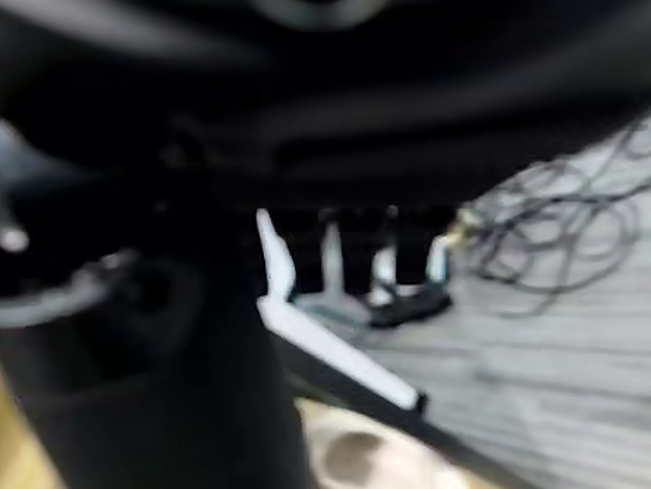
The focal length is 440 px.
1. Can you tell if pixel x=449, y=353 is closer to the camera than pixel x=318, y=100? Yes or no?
No
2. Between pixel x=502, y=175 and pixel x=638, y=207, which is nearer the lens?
Pixel x=502, y=175
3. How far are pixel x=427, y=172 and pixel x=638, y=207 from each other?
About 81.3cm
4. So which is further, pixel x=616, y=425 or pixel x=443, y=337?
Pixel x=443, y=337
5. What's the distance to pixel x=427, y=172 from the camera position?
About 6.2cm
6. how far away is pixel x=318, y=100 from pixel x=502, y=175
About 3.1cm
